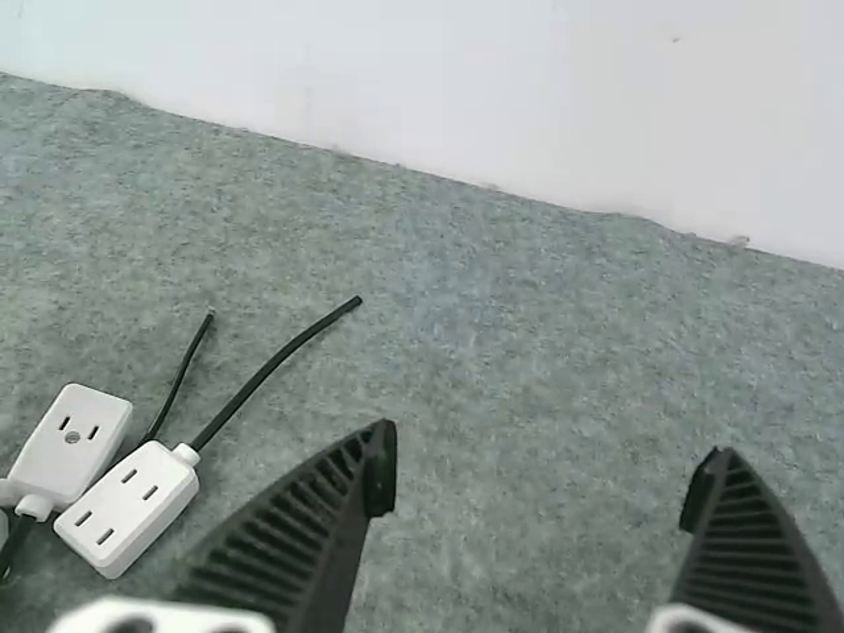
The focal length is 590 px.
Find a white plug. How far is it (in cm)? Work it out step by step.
Pixel: (139, 497)
Edges: (107, 473), (164, 530)
Size in pixels = sqrt((164 - 107)^2 + (530 - 473)^2) = 81 px
Real size ≈ 3.3 cm
Depth = focal length * real size / size in pixels = 590 * 3.3 / 81 = 24.0 cm
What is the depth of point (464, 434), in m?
0.31
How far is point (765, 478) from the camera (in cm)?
31.9
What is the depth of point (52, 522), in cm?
25.1
